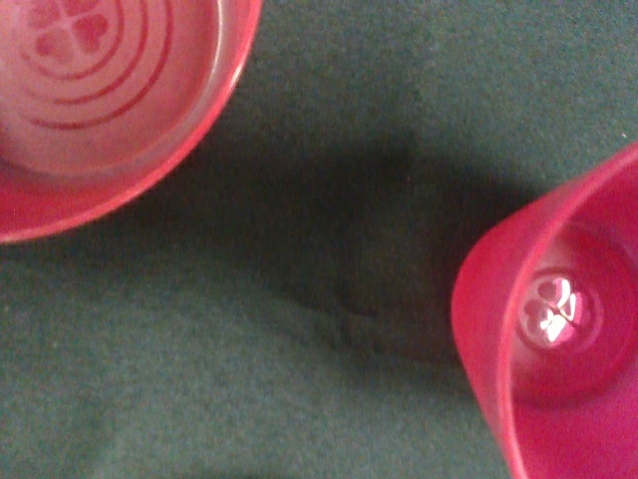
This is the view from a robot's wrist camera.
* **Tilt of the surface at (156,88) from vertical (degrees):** 90
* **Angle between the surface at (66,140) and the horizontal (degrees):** 0
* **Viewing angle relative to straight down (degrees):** 2
